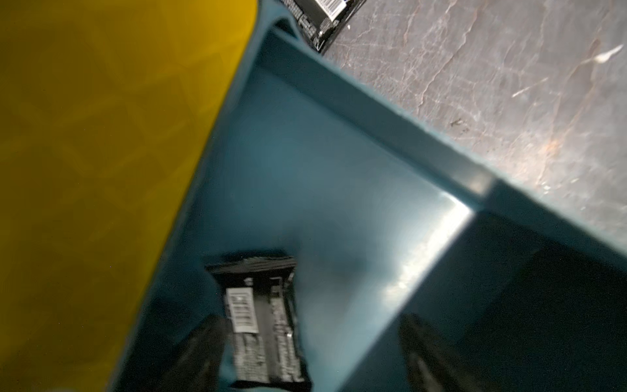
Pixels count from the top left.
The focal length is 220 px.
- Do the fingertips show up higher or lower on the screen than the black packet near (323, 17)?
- Lower
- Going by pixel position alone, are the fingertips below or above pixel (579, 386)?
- Above
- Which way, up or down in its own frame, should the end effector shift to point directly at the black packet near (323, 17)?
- Up
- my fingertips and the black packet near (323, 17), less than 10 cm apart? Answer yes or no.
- No
